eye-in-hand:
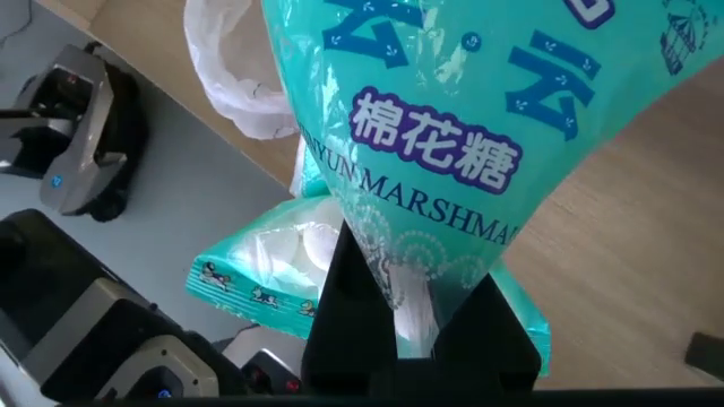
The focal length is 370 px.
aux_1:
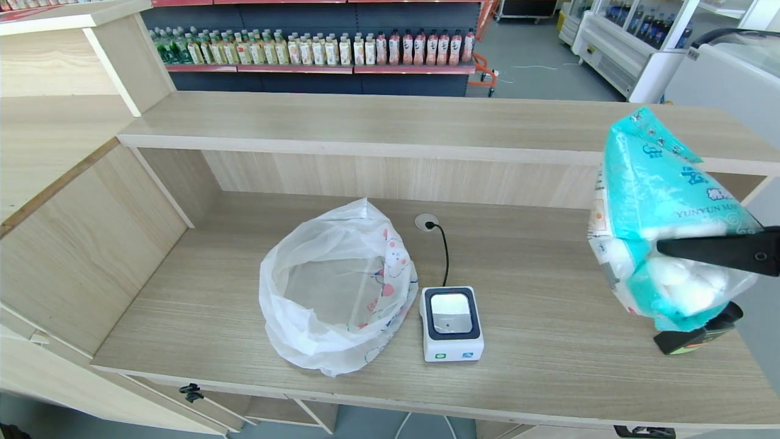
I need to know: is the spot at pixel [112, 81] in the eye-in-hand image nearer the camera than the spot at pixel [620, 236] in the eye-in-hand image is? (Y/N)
N

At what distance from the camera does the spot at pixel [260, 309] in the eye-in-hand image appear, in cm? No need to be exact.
The spot at pixel [260, 309] in the eye-in-hand image sits about 12 centimetres away.

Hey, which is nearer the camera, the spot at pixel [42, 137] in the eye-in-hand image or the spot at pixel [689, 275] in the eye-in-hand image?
That's the spot at pixel [689, 275] in the eye-in-hand image.

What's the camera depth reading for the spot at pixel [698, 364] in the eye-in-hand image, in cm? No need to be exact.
Depth: 34 centimetres.

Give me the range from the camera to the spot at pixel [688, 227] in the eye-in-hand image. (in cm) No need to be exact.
Around 38 centimetres.

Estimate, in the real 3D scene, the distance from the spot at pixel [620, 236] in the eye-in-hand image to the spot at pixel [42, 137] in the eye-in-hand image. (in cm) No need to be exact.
About 188 centimetres.

